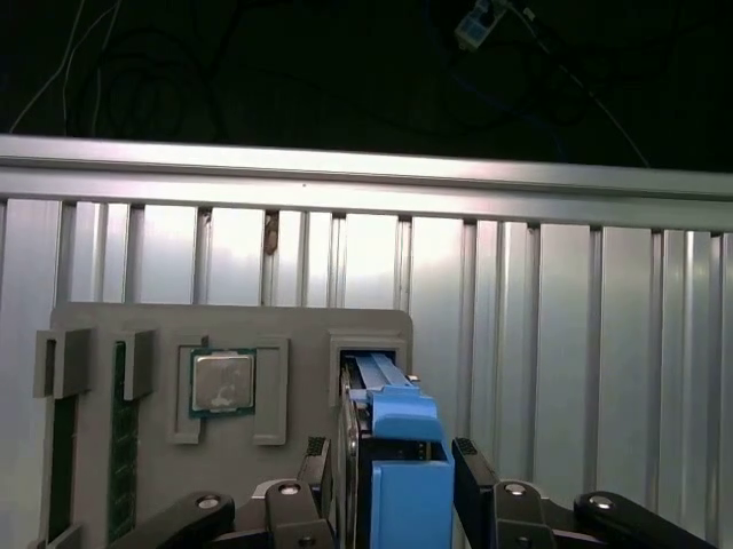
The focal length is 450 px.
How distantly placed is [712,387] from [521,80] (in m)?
1.054

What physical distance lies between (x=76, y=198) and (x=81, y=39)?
112.7 cm

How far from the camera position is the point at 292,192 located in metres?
0.273

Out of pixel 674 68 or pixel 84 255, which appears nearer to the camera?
pixel 84 255

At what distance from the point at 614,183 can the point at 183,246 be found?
26.6 cm

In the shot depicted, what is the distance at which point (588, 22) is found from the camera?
115.8 centimetres

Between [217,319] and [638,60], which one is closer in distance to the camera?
[217,319]

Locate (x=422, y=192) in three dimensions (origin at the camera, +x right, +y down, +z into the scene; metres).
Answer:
(0.034, -0.054, 0.278)

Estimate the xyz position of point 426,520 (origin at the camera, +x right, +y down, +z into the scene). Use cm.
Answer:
(1.4, 5.6, 10.5)

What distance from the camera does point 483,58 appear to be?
1141 mm

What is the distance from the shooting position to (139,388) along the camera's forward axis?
24.1 cm

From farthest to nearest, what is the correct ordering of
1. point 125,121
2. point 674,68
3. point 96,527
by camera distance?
point 674,68
point 125,121
point 96,527

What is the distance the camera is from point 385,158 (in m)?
0.275

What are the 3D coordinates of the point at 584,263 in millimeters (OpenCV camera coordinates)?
(136, -11, 281)

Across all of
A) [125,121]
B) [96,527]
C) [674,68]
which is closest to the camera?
[96,527]

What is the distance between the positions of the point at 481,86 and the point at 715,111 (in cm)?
62.4

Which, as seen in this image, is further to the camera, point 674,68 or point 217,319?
point 674,68

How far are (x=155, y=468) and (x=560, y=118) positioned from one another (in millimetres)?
1207

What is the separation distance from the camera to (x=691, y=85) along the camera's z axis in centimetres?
116.9

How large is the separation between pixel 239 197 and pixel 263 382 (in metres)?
0.110

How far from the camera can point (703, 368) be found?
0.928 ft

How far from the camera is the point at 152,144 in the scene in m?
0.268

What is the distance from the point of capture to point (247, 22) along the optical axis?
1112mm
